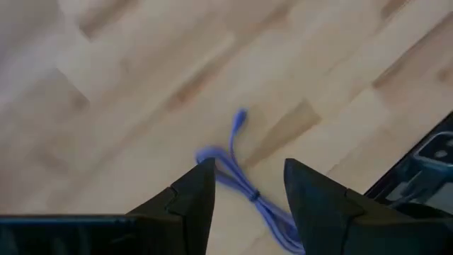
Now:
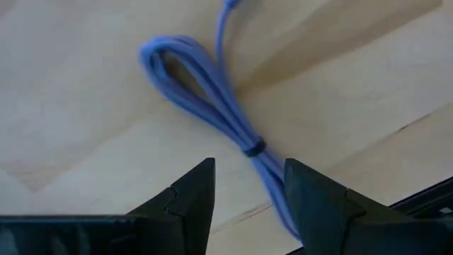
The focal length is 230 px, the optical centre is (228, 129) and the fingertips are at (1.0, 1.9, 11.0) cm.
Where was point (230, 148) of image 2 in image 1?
[241, 199]
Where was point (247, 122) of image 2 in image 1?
[248, 181]
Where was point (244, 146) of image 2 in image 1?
[249, 195]
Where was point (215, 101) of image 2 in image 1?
[231, 172]
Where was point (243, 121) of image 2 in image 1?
[246, 181]
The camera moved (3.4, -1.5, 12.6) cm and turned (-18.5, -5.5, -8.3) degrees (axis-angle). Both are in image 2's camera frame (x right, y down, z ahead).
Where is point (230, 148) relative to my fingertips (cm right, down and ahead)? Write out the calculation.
In image 1: (241, 199)
Lens distortion: small
Corrected for the turn = (241, 199) rotated by (18.5, 5.5, 8.3) degrees = (258, 126)
Shift in x = 258 - 230 = 28 px
Pixels from centre = 258 - 228 = 30 px
Depth = (focal length × move right - pixels from centre × move ahead) / shift = (230 × 3.4 - 30 × 12.6) / 28 = (782 - 378) / 28 = 404 / 28 = 14.4 cm
Right of the camera = (x - centre x) × depth / focal length = (230 - 228) × 14.4 / 230 = 0.1 cm
Down from the camera = (y - centre y) × depth / focal length = (148 - 129) × 14.4 / 230 = 1.2 cm
Offset = (right, down, depth) - fingertips = (0.1, 1.2, 14.4) - (1.0, 1.9, 11.0) = (-0.9, -0.7, 3.4) cm
Between the fingers? no
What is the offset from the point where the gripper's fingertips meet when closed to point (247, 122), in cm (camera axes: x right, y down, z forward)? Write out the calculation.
In image 1: (248, 181)
Lens distortion: small
Corrected for the turn = (248, 181) rotated by (18.5, 5.5, 8.3) degrees = (268, 110)
Shift in x = 268 - 247 = 21 px
Pixels from centre = 268 - 228 = 40 px
Depth = (focal length × move right - pixels from centre × move ahead) / shift = (230 × 3.4 - 40 × 12.6) / 21 = (782 - 504) / 21 = 278 / 21 = 13.2 cm
Right of the camera = (x - centre x) × depth / focal length = (247 - 228) × 13.2 / 230 = 1.1 cm
Down from the camera = (y - centre y) × depth / focal length = (122 - 129) × 13.2 / 230 = -0.4 cm
Offset = (right, down, depth) - fingertips = (1.1, -0.4, 13.2) - (1.0, 1.9, 11.0) = (0.1, -2.3, 2.2) cm
Between the fingers? no
